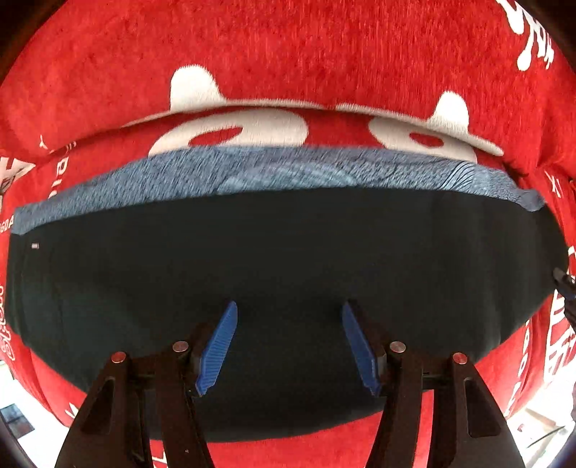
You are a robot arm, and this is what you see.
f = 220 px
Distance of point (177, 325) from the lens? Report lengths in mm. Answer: Roughly 126 mm
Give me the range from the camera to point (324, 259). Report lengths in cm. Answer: Roughly 13.8 cm
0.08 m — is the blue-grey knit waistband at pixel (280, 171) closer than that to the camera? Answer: No
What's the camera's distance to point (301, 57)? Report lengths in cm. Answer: Roughly 9.8 cm
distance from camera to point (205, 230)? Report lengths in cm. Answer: Roughly 14.0 cm
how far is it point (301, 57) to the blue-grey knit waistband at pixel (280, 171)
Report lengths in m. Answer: Roughly 0.080 m
